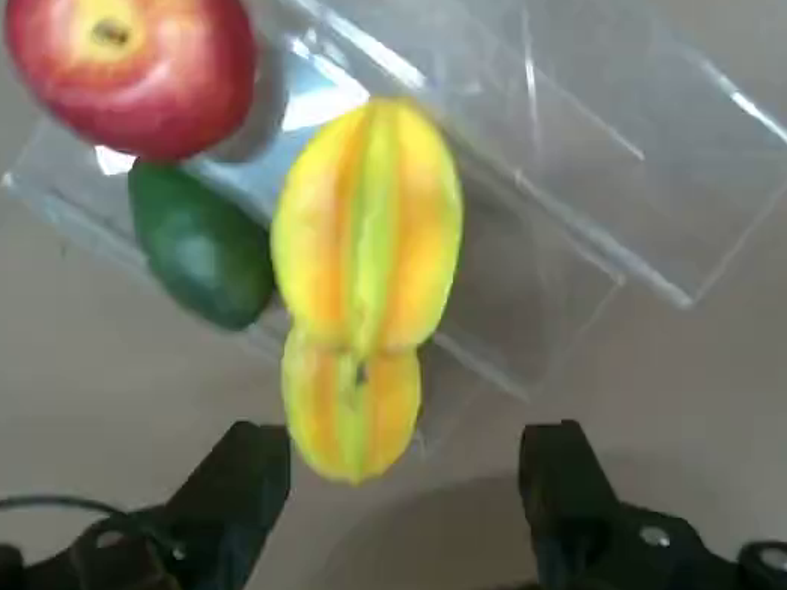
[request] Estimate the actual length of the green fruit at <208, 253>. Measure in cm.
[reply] Looks like 7.9 cm.
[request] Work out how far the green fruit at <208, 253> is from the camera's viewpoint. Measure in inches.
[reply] Looks like 10.7 in.
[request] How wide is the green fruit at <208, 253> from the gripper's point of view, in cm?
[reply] Around 5.1 cm, I'd say.
